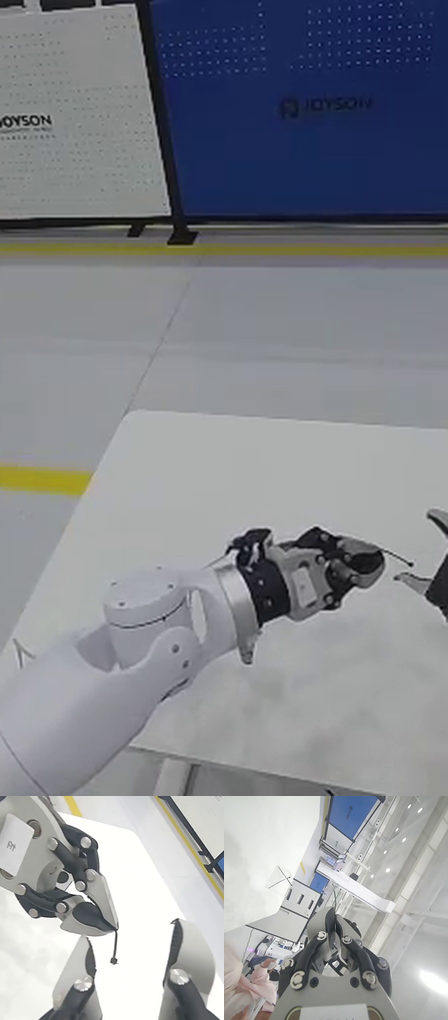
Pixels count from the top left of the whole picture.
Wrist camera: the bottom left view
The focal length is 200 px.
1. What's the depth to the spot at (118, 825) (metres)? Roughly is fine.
1.9
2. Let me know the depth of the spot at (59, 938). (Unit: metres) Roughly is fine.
0.4
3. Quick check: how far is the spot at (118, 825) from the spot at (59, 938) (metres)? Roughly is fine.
1.8
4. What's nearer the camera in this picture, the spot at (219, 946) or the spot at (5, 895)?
spot at (5, 895)
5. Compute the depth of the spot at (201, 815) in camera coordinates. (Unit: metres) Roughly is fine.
2.3
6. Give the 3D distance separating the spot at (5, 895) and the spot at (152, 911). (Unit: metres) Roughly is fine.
0.3
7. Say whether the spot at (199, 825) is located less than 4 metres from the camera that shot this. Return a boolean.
true
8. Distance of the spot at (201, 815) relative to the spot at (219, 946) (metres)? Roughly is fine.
1.6
